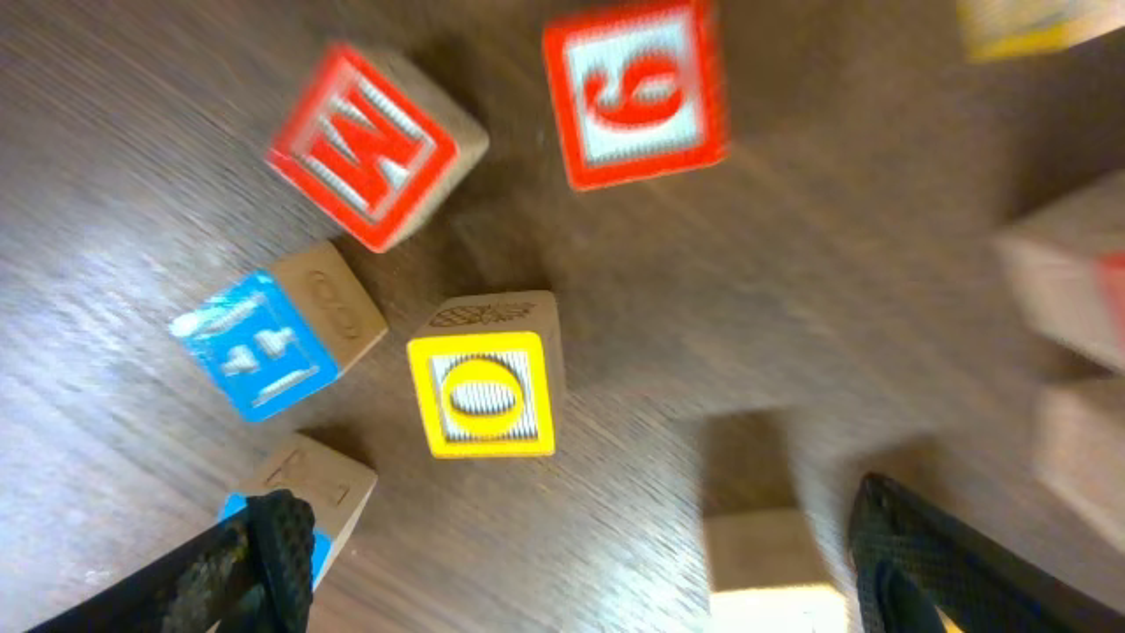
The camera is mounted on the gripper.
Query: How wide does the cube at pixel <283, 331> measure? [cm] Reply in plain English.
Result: About 2.9 cm.
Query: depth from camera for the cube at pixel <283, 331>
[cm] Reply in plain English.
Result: Approximately 12.8 cm.
